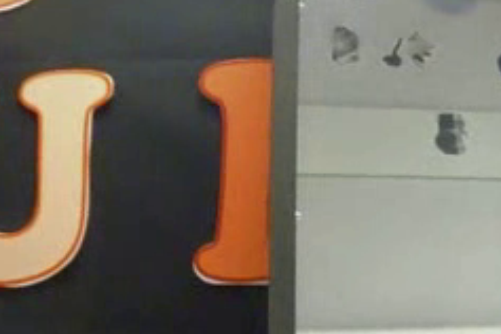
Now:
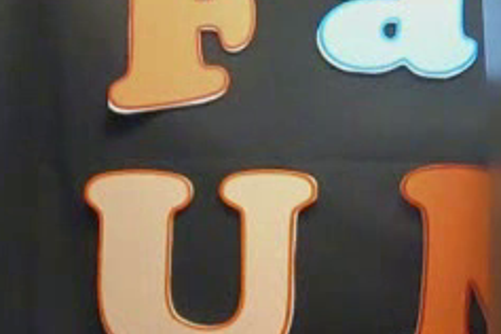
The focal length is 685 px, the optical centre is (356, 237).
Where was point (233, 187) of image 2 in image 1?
[32, 88]
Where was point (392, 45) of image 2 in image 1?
out of view
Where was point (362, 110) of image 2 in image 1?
[169, 11]
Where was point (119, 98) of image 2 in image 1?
out of view
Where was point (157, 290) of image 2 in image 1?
out of view
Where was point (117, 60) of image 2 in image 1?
out of view
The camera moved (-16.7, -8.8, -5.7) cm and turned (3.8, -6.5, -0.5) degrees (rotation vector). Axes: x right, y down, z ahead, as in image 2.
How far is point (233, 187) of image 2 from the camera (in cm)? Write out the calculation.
Match in image 1: (32, 88)
Lens distortion: too large to triangulate
Depth by eye ~ 94.8 cm
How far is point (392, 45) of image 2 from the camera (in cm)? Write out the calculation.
Match in image 1: out of view, so can't triangulate
Depth by eye ~ 99.9 cm
